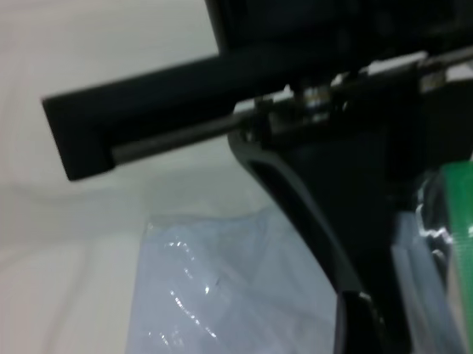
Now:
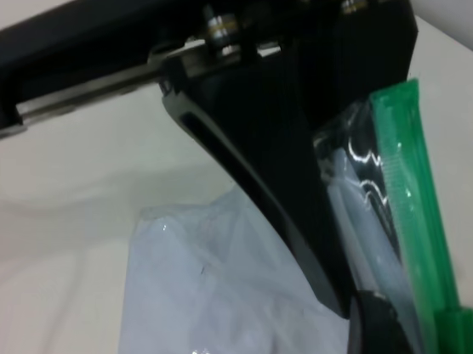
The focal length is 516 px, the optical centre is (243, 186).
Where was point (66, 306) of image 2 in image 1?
[71, 299]
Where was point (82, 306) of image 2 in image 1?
[87, 300]
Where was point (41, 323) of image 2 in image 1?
[45, 313]
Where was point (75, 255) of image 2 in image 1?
[82, 248]
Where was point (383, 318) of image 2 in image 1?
on the gripper
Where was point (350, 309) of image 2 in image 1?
on the gripper
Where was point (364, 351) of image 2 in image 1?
on the gripper
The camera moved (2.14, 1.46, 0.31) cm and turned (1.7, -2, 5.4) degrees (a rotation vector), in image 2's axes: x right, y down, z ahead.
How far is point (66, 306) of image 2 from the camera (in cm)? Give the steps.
Same point in image 1: (71, 299)
Lens distortion: small
With the camera's turn undone = (71, 299) rotated by (-1.7, 2, -5.4) degrees = (102, 329)
Parallax in x = 102 - 66 = 36 px
Pixels from centre = 102 - 243 = -141 px
Depth = (focal length * move right - pixels from centre * move ahead) / parallax = (516 * 2.14 - (-141) * 0.31) / 36 = (1104.24 - (-43.71)) / 36 = 1147.95 / 36 = 31.9 cm
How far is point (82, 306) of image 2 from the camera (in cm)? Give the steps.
Same point in image 1: (87, 300)
Lens distortion: small
With the camera's turn undone = (87, 300) rotated by (-1.7, 2, -5.4) degrees = (117, 328)
Parallax in x = 117 - 82 = 35 px
Pixels from centre = 117 - 243 = -126 px
Depth = (focal length * move right - pixels from centre * move ahead) / parallax = (516 * 2.14 - (-126) * 0.31) / 35 = (1104.24 - (-39.06)) / 35 = 1143.3 / 35 = 32.7 cm
